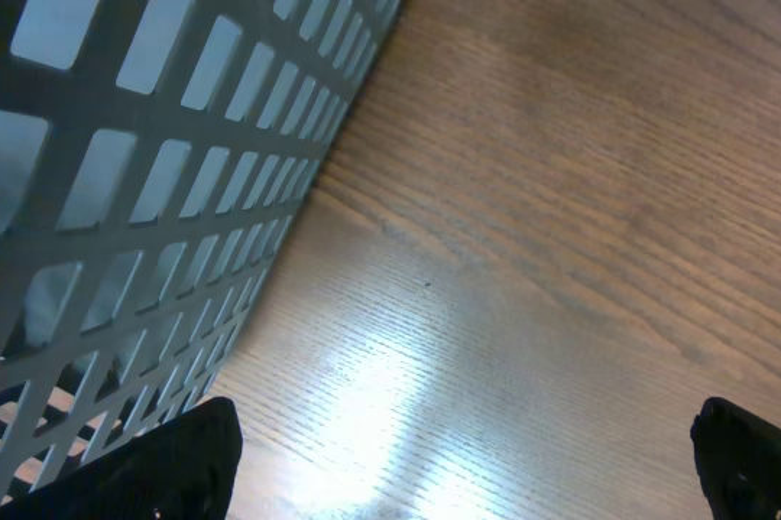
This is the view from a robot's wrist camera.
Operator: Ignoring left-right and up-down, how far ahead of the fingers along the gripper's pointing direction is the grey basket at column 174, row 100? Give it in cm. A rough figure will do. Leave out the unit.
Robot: 6
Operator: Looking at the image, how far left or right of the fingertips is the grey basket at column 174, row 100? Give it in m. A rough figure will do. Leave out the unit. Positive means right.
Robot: -0.08
